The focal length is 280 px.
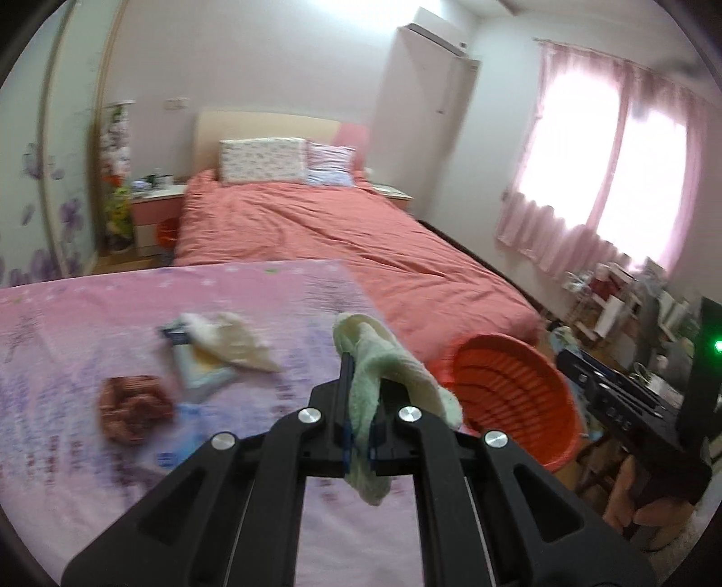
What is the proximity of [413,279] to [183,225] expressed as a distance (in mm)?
1166

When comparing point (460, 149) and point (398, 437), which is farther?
point (460, 149)

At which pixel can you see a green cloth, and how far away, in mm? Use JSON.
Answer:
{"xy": [384, 375], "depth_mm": 100}

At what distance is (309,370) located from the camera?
317mm

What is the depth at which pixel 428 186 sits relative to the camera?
9.927 ft

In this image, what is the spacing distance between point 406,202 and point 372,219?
104.5cm

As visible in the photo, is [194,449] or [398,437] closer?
[398,437]

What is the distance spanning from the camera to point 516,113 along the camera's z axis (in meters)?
1.989

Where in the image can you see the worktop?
(68,325)

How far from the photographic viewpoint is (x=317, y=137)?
202.9 cm

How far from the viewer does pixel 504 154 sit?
2.238 m

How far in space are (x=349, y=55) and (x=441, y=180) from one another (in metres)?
1.770

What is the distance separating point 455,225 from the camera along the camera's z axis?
115.02 inches

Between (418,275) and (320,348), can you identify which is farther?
(418,275)

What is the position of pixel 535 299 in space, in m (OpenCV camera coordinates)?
(1.649, 0.040, 2.226)

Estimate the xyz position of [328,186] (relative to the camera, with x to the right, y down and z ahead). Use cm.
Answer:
(-24.2, -84.0, 203.4)

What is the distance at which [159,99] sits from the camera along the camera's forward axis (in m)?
1.252

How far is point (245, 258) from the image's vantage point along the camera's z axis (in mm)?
990

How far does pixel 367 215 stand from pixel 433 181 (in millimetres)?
1779
